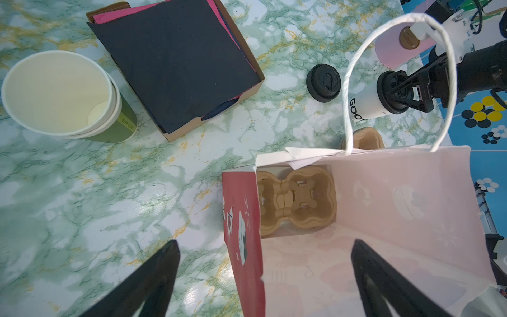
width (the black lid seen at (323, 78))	8.7cm.
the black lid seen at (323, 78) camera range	43.2cm.
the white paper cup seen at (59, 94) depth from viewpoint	20.6cm.
